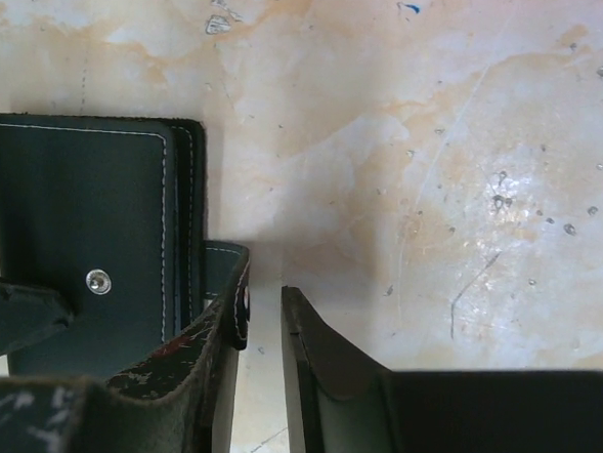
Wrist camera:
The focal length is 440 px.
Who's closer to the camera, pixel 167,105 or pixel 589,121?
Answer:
pixel 589,121
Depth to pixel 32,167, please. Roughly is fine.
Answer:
0.14 m
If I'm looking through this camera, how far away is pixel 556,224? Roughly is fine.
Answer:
0.13 m
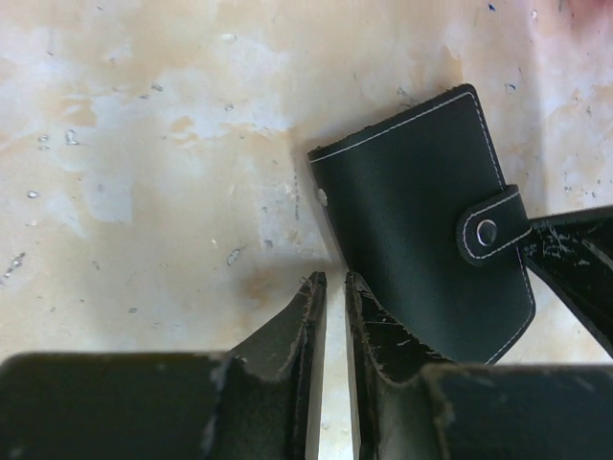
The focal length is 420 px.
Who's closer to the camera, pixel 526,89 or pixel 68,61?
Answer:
pixel 68,61
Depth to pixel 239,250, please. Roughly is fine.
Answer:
0.14 m
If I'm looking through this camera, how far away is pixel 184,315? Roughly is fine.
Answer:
0.14 m
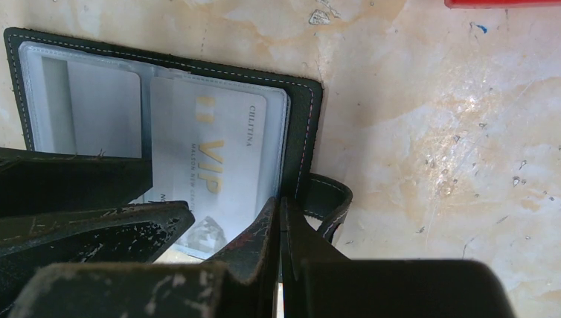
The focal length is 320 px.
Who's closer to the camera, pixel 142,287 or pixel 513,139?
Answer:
pixel 142,287
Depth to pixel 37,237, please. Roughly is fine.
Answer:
0.10 m
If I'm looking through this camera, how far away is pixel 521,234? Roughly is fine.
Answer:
0.13 m
